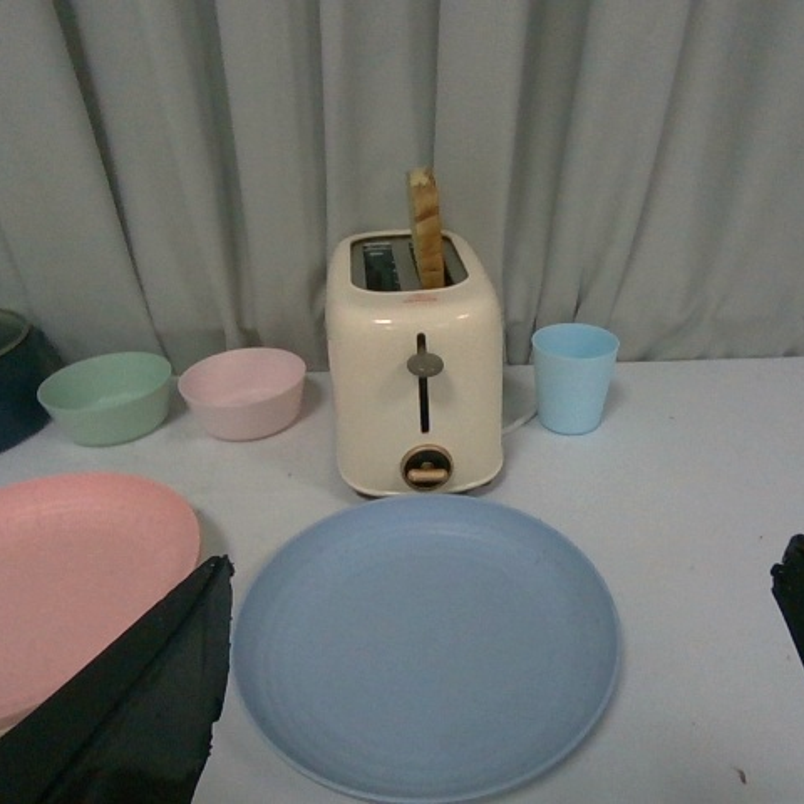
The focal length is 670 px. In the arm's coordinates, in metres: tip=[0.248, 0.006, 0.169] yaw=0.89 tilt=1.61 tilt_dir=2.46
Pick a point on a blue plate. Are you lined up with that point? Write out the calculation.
Blue plate: at (427, 640)
Spot straight below the gripper: below the image
Error right in the image ≈ -0.013 m
Error up in the image ≈ 0.217 m
Image right, in the arm's axes = (cos(yaw), sin(yaw)) = (cos(0.89), sin(0.89)) = (0.629, 0.777)
Image up, in the arm's axes = (-sin(yaw), cos(yaw)) = (-0.777, 0.629)
Move = error right × image right + error up × image up = -0.013 × (0.629, 0.777) + 0.217 × (-0.777, 0.629) = (-0.177, 0.126) m
New position = tip + move = (0.248, 0.006) + (-0.177, 0.126) = (0.071, 0.132) m
Length of the move = √((-0.177)² + 0.126²) = 0.217 m
Lined up (within 0.02 m)? 0.217 ≥ 0.02, so no
